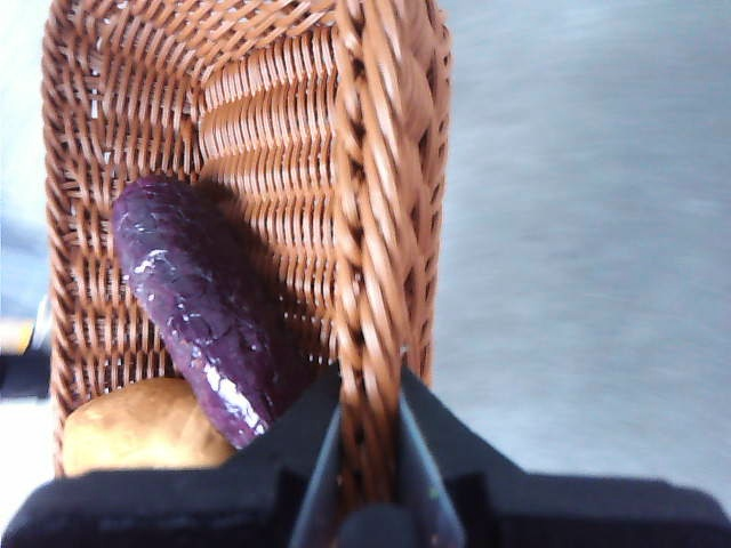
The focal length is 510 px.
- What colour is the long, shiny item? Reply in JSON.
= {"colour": "purple"}
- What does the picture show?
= A dark gripper holds the rim of a brown wicker basket that has a long purple item and a rounded yellow-brown item inside.
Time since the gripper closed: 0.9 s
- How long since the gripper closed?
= 0.9 seconds
- What's the distance from my viewpoint to the eggplant located at <205, 308>? In m, please. Just the number.
= 0.175
- Please report the distance between the lens and the potato located at <137, 427>. In m, please. Just the number.
= 0.181
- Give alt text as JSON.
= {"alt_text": "Gripper at the edge of a woven basket containing a purple eggplant-like item and a tan, potato-like item"}
- How far away does the point at <303, 25> sit from the point where this was shot? In m, please. Just the number.
= 0.197
